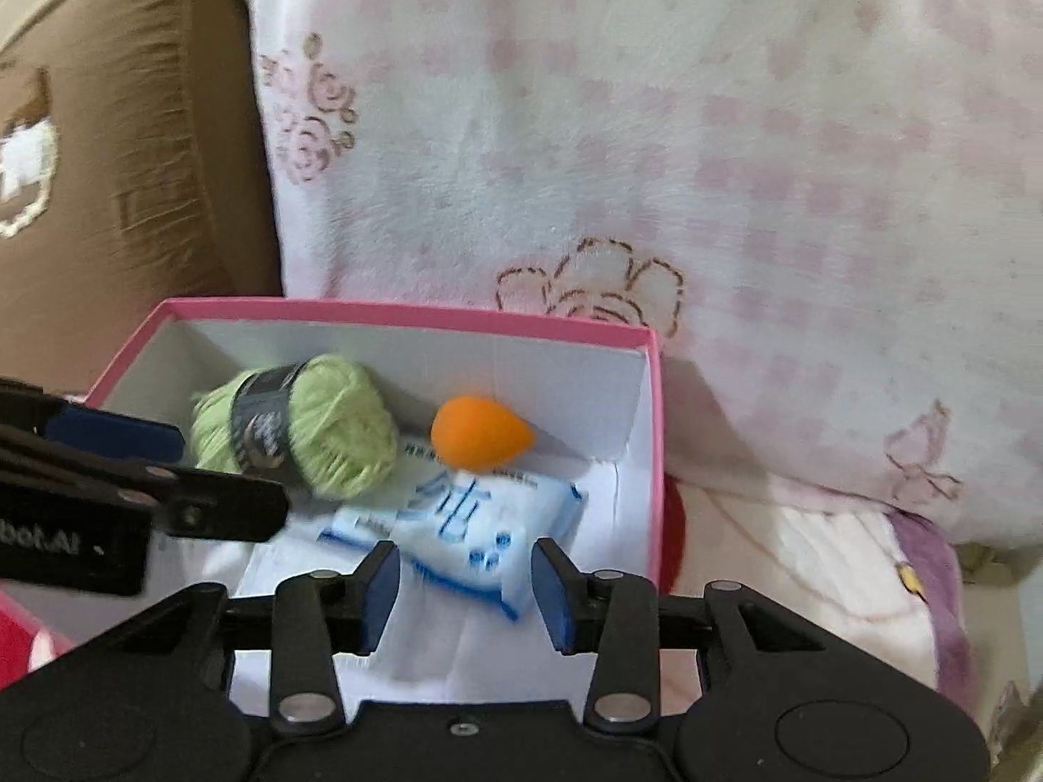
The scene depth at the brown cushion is 24.1cm.
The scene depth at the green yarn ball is 24.7cm.
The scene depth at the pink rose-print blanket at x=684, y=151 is 18.3cm.
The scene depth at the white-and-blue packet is 27.4cm.
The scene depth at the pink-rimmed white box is 25.2cm.
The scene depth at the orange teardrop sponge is 28.2cm.
